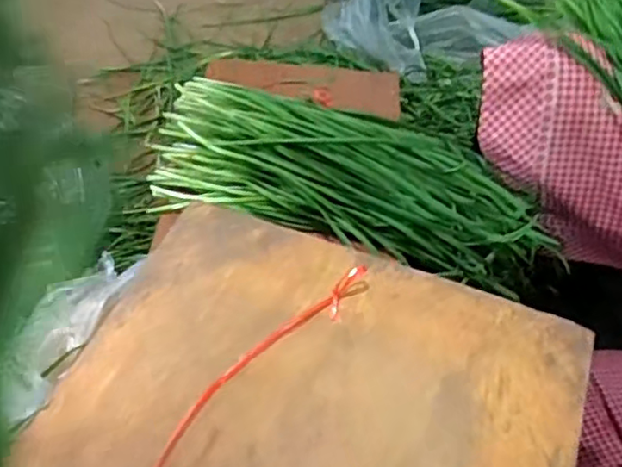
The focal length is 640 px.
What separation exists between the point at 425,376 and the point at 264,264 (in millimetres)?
171

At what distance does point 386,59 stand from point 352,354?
3.040 feet

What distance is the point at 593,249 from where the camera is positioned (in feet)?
2.734

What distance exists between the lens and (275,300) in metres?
0.548

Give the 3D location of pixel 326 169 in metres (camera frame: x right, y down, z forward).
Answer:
(0.019, -0.076, 0.752)

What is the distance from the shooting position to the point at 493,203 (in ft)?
2.476

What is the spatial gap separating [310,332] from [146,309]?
14.1 cm

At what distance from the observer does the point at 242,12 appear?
1642 millimetres

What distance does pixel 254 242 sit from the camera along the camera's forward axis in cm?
59.2

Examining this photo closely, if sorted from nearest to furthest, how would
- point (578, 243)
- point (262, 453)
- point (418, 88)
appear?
point (262, 453) → point (578, 243) → point (418, 88)

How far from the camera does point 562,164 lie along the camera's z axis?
73.1 centimetres

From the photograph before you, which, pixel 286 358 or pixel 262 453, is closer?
pixel 262 453

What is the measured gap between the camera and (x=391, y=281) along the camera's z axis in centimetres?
56.0

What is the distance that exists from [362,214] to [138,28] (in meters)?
1.104

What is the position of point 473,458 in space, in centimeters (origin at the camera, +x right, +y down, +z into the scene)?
(11.8, 16.3, 46.2)

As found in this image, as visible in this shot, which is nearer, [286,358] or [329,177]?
[286,358]

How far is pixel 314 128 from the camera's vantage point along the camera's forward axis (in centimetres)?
77.2

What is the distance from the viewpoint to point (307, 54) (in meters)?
1.354

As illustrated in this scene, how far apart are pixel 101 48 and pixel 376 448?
1.357 meters

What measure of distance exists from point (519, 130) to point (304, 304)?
1.109 feet

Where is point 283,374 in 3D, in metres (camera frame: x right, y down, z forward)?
(-0.022, 0.112, 0.506)

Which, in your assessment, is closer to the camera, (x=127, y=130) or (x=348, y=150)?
(x=348, y=150)

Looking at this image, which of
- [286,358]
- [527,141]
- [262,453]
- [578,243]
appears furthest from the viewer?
[578,243]
